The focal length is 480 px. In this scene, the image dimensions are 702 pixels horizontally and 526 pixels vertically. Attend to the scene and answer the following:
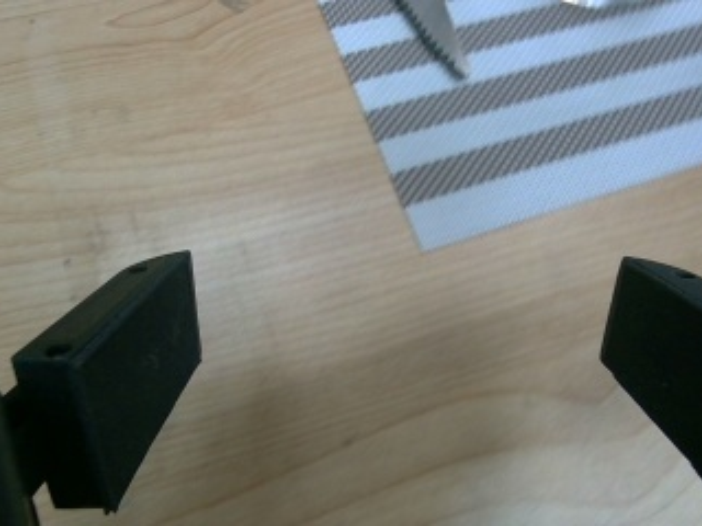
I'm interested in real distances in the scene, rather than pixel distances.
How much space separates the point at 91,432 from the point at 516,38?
162 millimetres

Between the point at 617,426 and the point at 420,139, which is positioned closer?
the point at 617,426

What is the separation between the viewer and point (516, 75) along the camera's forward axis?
0.153 meters

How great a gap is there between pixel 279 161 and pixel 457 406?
0.281ft

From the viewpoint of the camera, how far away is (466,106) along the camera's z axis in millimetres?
149

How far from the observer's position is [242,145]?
144 millimetres

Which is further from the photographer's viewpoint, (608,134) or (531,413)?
(608,134)

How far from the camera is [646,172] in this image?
0.144 m

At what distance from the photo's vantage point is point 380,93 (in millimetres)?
150

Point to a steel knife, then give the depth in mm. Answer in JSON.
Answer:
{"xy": [435, 33], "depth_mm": 154}

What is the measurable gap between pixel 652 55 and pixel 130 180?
0.565 ft

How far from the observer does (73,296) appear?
5.07 inches

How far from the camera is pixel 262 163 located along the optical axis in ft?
0.466

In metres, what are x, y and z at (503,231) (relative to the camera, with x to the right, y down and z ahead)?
(0.044, -0.009, 0.137)

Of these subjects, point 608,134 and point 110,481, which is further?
point 608,134

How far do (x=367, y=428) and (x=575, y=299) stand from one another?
0.068 meters

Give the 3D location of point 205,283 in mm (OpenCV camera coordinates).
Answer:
(-40, 6, 131)

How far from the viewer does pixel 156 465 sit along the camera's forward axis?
11.7 centimetres
